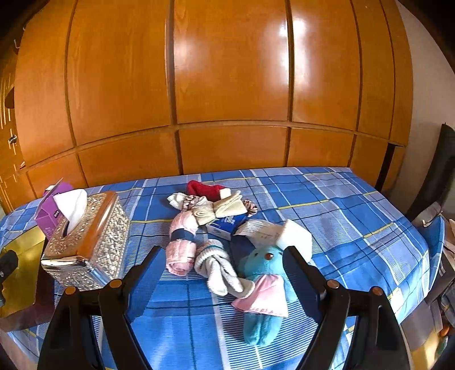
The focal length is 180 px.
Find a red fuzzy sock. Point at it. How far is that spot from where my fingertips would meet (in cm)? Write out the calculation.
Where the fingertips would meet: pixel (225, 246), depth ≈ 12.9 cm
Red fuzzy sock: pixel (195, 188), depth ≈ 42.7 cm
Forward = object depth − fingertip depth = 42.7 − 12.9 = 29.8 cm
Right of the fingertips ≈ -7.1 cm
Down from the fingertips ≈ -6.2 cm
Straight-line distance = √(forward² + right² + down²) = √(29.8² + (-7.1)² + (-6.2)²) = 31.3 cm
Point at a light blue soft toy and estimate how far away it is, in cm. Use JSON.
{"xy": [264, 308], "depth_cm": 18.3}
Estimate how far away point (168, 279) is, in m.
0.250
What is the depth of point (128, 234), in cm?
29.4
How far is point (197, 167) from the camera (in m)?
0.583
